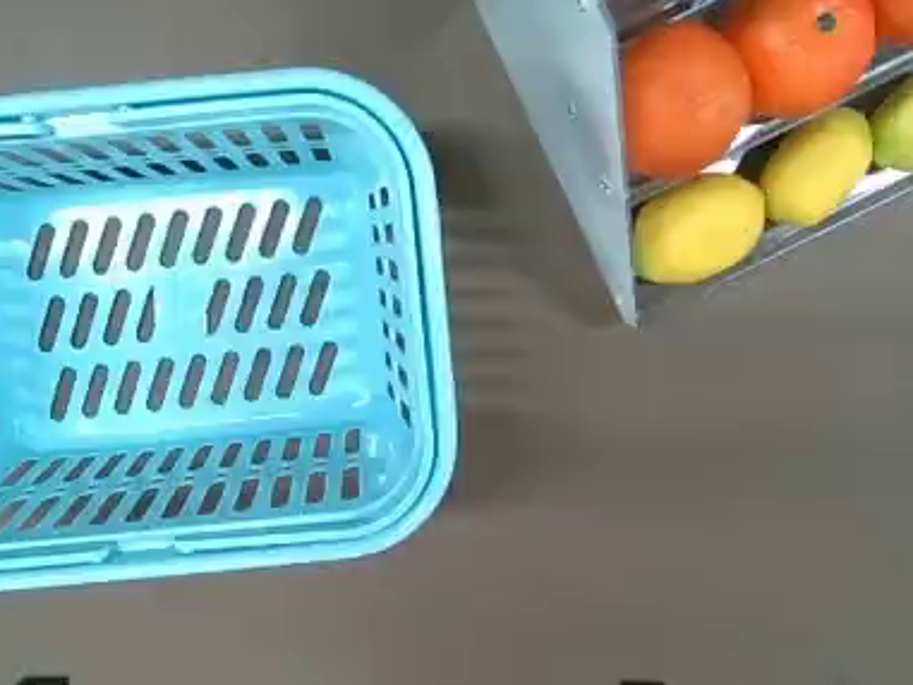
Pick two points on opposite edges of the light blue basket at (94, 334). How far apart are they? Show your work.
Real span ≈ 23.1 cm
Edge pixels: (77, 93), (125, 579)
Span in pixels = sqrt((125 - 77)^2 + (579 - 93)^2) = 488 px
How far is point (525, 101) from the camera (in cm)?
58.8
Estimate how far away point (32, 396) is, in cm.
62.2
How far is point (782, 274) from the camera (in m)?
0.618
